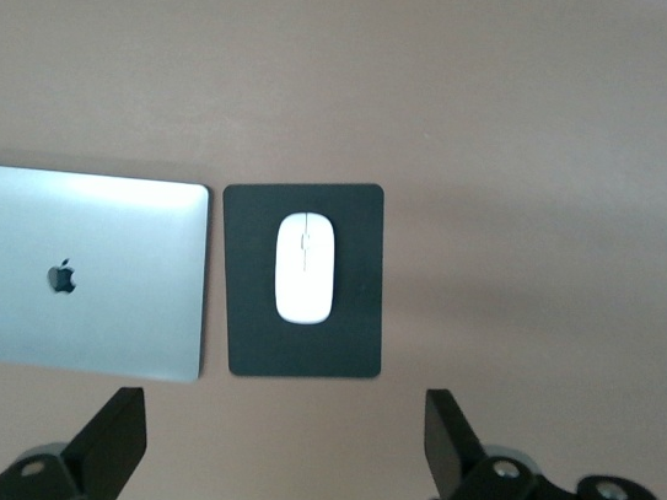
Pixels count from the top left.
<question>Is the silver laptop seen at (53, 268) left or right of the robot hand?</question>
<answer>Looks like left.</answer>
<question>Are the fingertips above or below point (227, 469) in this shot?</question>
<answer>The fingertips appear above point (227, 469) in the shot.</answer>
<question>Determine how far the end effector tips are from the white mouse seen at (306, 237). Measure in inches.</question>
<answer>Around 12.5 inches to the white mouse seen at (306, 237).</answer>
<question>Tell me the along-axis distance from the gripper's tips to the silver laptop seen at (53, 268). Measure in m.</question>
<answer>0.331 metres from the fingertips.</answer>
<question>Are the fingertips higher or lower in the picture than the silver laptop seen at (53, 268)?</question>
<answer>The fingertips are lower in the picture.</answer>
